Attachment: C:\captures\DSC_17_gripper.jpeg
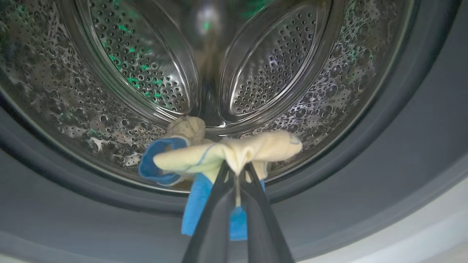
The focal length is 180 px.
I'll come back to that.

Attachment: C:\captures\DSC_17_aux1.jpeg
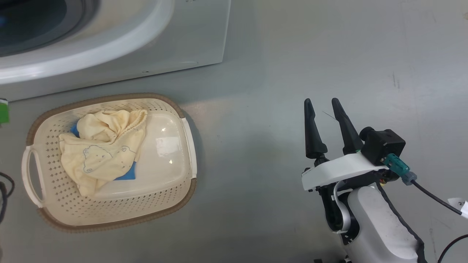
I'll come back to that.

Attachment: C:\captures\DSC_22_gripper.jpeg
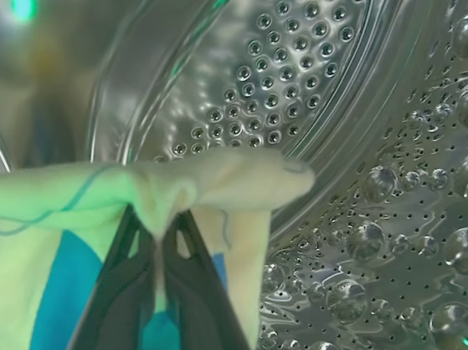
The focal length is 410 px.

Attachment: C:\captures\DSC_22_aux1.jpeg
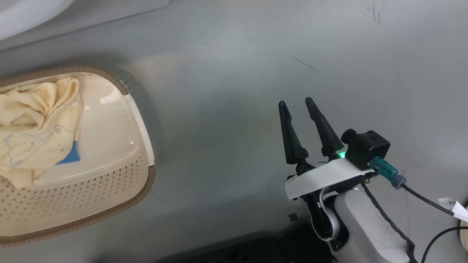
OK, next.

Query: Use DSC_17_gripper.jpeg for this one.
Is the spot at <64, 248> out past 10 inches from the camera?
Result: Nope.
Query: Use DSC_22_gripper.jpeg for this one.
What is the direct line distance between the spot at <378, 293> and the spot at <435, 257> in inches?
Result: I get 1.5 inches.
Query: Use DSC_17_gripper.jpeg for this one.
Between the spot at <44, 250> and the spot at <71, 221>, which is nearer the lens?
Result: The closer one is the spot at <44, 250>.
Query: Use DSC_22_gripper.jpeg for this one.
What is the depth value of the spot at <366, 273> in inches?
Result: Around 10.7 inches.
